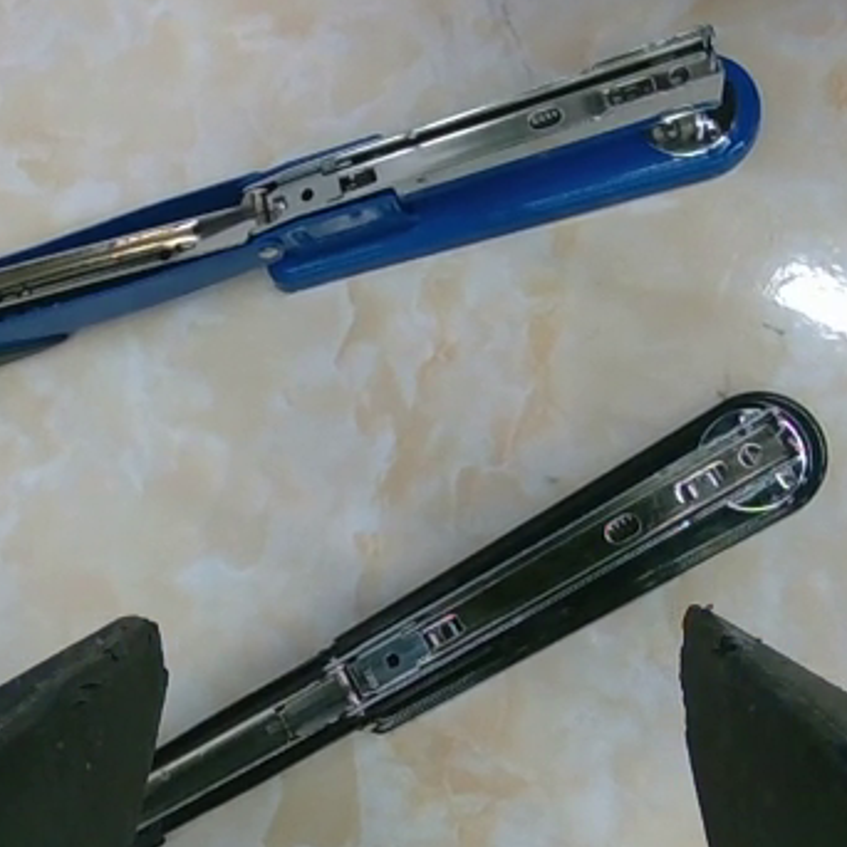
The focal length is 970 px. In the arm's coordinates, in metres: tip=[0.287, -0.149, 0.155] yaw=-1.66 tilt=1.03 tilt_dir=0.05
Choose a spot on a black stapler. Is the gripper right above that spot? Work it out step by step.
Black stapler: at (496, 603)
Going straight down, the gripper lands at: (522, 646)
Offset right in the image ≈ -0.006 m
Offset up in the image ≈ 0.012 m
Image right, in the arm's axes = (cos(yaw), sin(yaw)) = (cos(-1.66), sin(-1.66)) = (-0.089, -0.996)
Image up, in the arm's axes = (-sin(yaw), cos(yaw)) = (0.996, -0.089)
Move = offset right * image right + offset up * image up = -0.006 * (-0.089, -0.996) + 0.012 * (0.996, -0.089) = (0.012, 0.005) m
New position = tip + move = (0.287, -0.149) + (0.012, 0.005) = (0.299, -0.144) m
Length of the move = sqrt(0.012^2 + 0.005^2) = 0.013 m
Lined up (within 0.02 m)? 0.013 < 0.02, so yes
